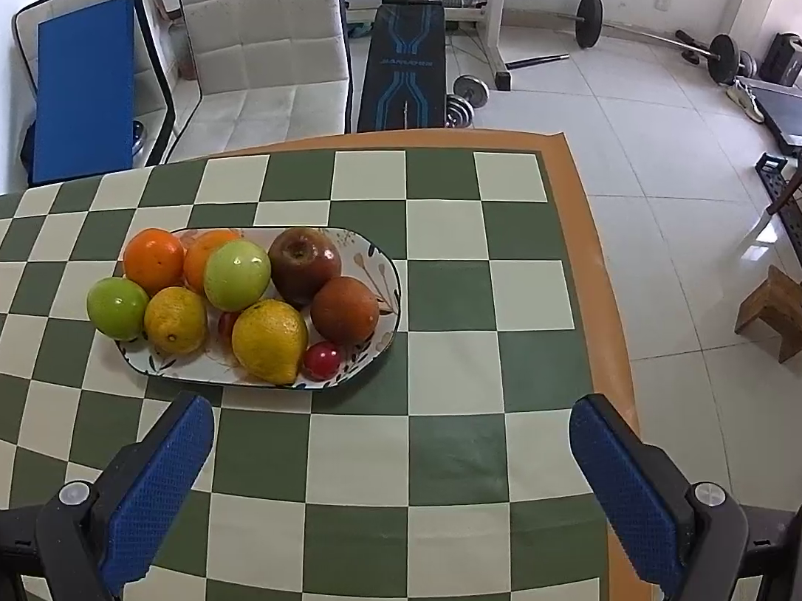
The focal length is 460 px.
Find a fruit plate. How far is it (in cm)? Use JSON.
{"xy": [214, 365], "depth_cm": 37.9}
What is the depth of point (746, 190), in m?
1.513
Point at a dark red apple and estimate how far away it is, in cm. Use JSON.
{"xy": [304, 258], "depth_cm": 37.5}
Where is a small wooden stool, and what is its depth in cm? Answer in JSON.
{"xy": [776, 302], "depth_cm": 100.5}
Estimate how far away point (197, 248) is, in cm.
39.1
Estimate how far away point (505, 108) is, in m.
1.726
